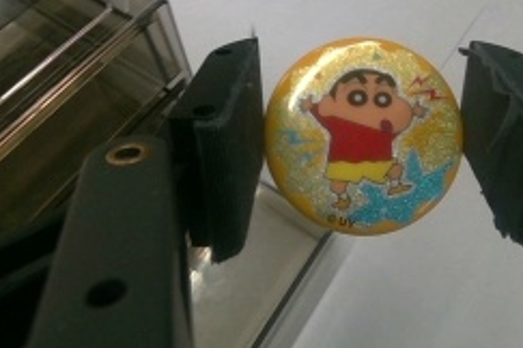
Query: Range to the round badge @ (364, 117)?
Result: approx. 9.2cm
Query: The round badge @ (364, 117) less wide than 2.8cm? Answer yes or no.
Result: no
